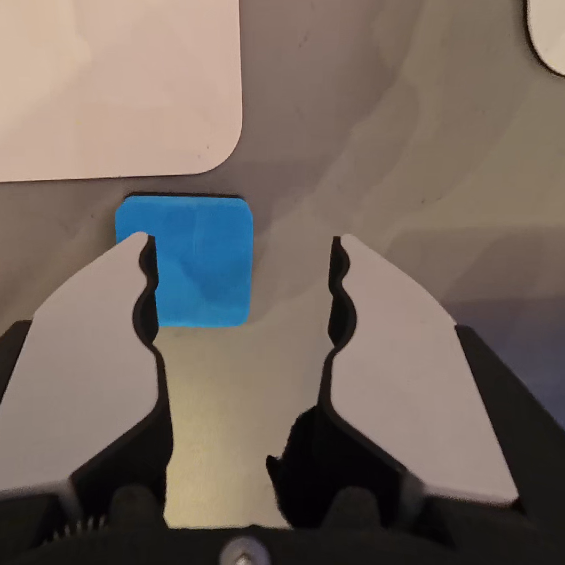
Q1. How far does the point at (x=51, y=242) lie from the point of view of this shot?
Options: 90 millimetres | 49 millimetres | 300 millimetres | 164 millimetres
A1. 164 millimetres

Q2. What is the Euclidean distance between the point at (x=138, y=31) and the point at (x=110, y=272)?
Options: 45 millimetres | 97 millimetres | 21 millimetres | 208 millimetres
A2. 97 millimetres

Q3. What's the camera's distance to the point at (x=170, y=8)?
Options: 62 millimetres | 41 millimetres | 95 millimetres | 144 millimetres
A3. 144 millimetres

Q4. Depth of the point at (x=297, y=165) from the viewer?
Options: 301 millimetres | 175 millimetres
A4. 175 millimetres

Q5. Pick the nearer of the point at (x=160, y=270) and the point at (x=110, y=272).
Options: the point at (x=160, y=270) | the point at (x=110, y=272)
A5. the point at (x=110, y=272)

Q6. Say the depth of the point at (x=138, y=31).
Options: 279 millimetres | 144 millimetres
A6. 144 millimetres

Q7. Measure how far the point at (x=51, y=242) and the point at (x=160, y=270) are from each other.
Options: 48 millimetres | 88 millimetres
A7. 48 millimetres

